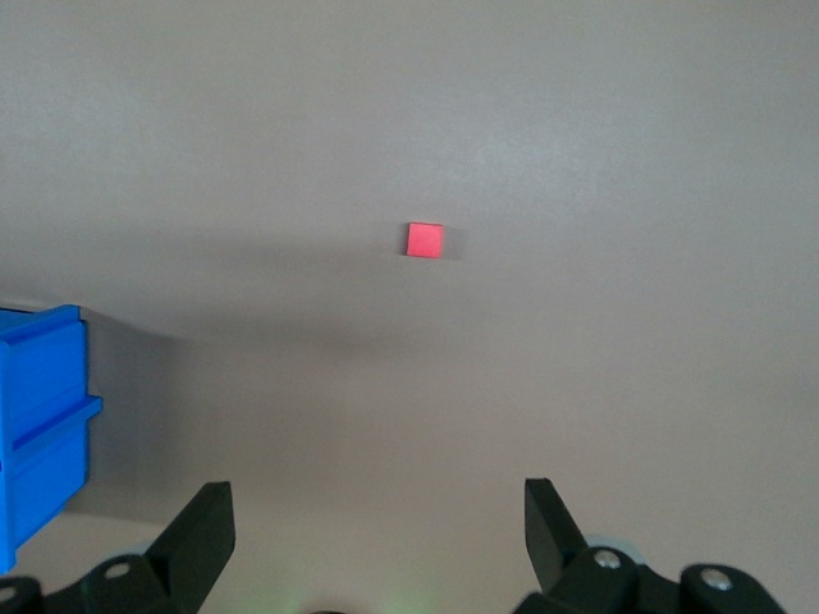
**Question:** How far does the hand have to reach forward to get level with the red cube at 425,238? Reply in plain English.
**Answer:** Projected onto the approach axis, the distance from the fingertips to the red cube at 425,238 comes to 0.406 metres.

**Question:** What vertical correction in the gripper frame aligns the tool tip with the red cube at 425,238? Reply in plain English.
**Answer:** The up/down move of the end effector in its own frame that lines it up with the red cube at 425,238 is 0.092 metres up.

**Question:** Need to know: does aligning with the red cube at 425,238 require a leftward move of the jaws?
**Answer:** no

